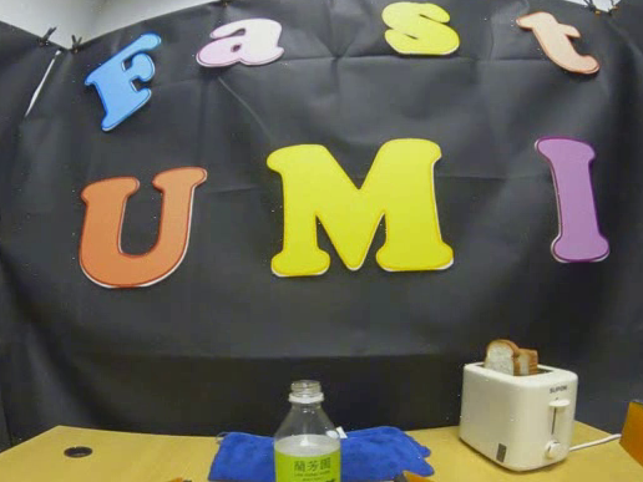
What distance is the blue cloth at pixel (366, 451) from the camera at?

The blue cloth at pixel (366, 451) sits about 49.5 centimetres away.

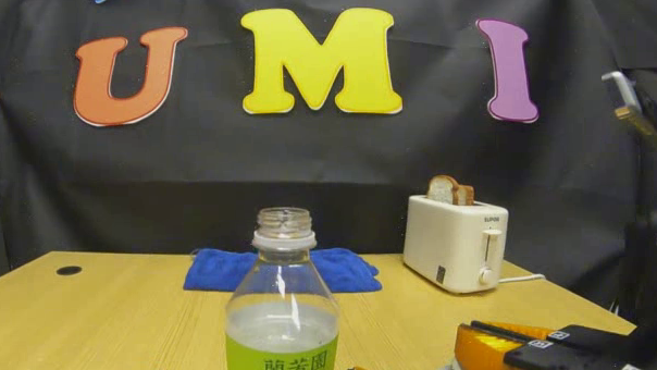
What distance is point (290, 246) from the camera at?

Point (290, 246) sits about 15.4 centimetres away.

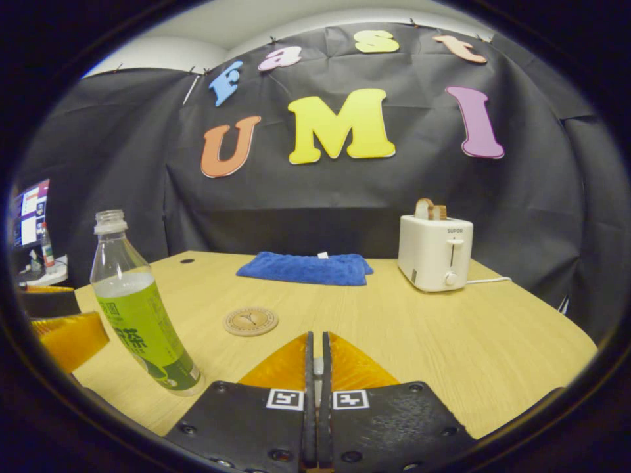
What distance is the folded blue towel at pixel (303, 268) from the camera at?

The folded blue towel at pixel (303, 268) sits about 57.0 centimetres away.

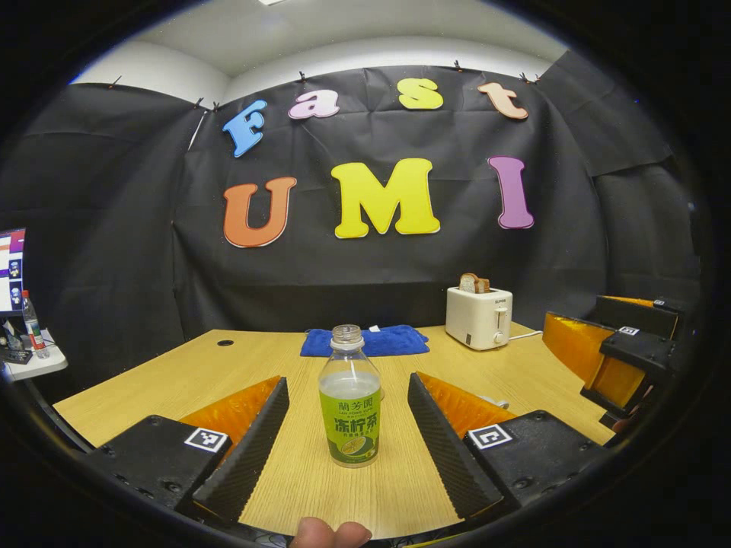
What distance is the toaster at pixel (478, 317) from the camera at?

The toaster at pixel (478, 317) sits about 50.2 centimetres away.

